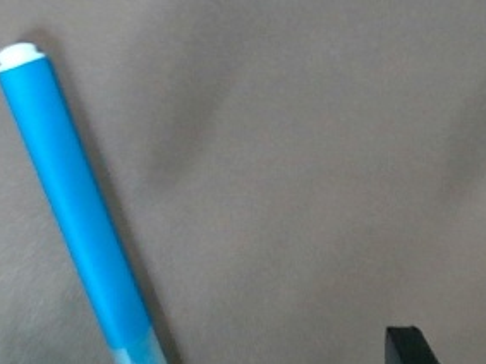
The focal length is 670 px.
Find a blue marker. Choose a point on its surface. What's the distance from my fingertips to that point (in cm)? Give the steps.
Where the fingertips would meet: pixel (190, 340), depth ≈ 16.4 cm
Blue marker: pixel (26, 71), depth ≈ 19.1 cm
Ahead = object depth - fingertip depth = 19.1 - 16.4 = 2.7 cm
Right of the fingertips ≈ -4.9 cm
Down from the fingertips ≈ -6.8 cm
Distance = sqrt(ahead^2 + right^2 + down^2) = sqrt(2.7^2 + (-4.9)^2 + (-6.8)^2) = 8.8 cm
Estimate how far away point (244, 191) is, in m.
0.208
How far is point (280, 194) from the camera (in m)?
0.207
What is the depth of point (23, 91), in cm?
19.1
